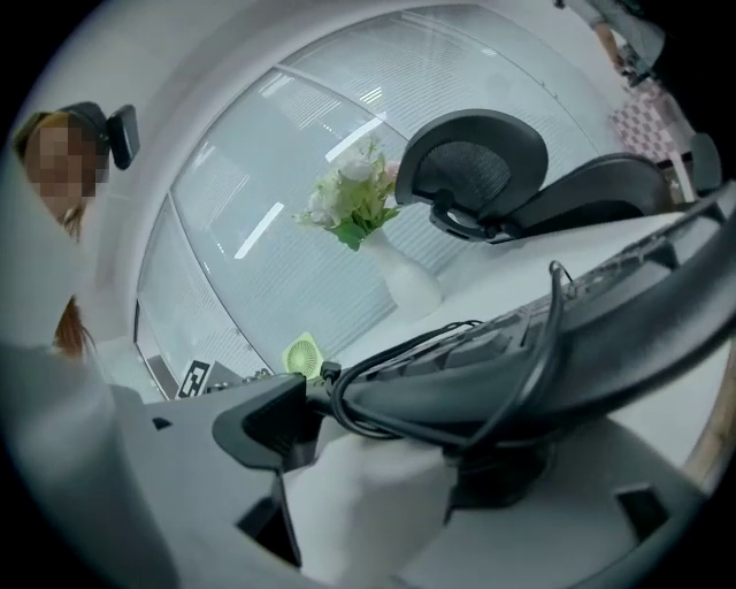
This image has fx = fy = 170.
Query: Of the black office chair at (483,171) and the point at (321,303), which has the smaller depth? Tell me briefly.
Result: The black office chair at (483,171), I think.
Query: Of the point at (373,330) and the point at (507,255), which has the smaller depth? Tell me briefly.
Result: The point at (507,255), I think.
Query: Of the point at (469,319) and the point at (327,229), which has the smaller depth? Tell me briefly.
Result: The point at (469,319), I think.
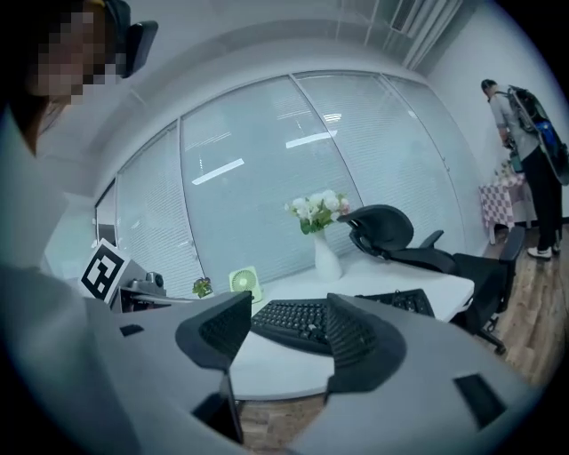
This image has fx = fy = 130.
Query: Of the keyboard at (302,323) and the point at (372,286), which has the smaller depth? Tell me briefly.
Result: The keyboard at (302,323), I think.
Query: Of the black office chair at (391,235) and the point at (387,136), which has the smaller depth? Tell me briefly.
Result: The black office chair at (391,235), I think.
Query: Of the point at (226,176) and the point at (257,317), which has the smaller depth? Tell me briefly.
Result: The point at (257,317), I think.
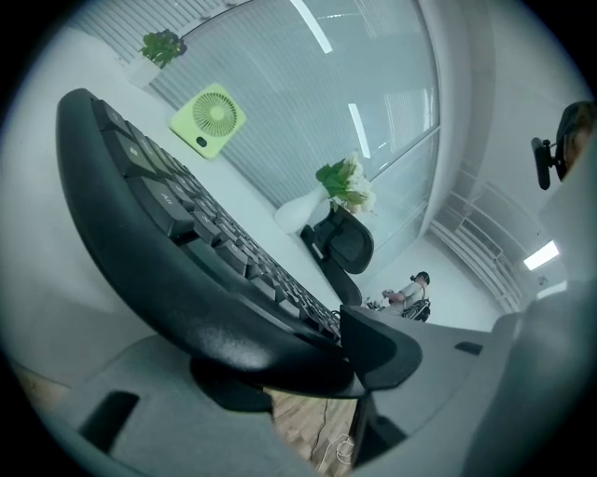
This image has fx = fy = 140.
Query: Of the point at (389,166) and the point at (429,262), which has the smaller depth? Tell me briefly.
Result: The point at (389,166), I think.
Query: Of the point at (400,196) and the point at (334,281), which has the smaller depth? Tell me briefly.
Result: The point at (334,281), I think.
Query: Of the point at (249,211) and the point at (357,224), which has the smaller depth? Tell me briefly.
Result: The point at (249,211), I think.
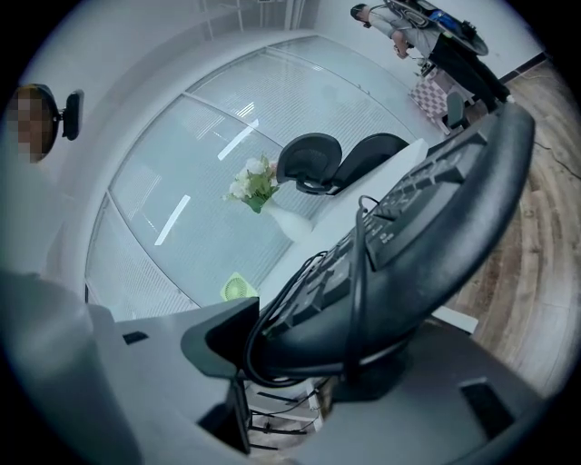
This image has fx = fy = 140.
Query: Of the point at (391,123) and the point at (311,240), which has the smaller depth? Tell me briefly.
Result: The point at (311,240), I think.
